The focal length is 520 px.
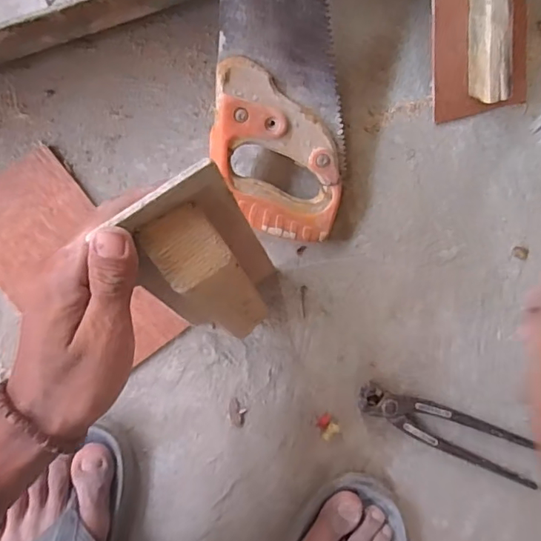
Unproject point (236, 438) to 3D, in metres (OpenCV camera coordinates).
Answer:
(-0.029, 0.150, 0.487)

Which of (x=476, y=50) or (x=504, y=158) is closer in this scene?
(x=476, y=50)

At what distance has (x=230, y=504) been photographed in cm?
49.2

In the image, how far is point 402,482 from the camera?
50.2 cm

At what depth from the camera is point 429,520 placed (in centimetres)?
50.7

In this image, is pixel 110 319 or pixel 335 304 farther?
pixel 335 304

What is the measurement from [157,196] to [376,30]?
316 mm

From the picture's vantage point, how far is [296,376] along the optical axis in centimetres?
48.7

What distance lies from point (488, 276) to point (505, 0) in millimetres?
246

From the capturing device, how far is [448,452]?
49.6 cm

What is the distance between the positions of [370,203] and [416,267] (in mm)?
76

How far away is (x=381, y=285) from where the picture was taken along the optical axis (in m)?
0.485

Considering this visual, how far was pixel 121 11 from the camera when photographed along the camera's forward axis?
0.395m

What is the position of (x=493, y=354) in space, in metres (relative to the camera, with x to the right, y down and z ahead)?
(0.215, 0.080, 0.492)

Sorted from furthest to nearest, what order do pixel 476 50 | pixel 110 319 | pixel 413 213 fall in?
pixel 413 213, pixel 476 50, pixel 110 319

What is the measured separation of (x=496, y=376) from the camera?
0.494m

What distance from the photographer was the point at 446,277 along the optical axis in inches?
19.28

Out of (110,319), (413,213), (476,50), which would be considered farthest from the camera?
(413,213)

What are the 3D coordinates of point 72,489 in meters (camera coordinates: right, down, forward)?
(-0.158, 0.176, 0.453)

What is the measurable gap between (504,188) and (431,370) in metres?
0.190

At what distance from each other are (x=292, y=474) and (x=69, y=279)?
31.4 cm

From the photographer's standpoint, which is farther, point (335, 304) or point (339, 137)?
point (335, 304)

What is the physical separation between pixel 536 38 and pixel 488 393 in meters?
0.349
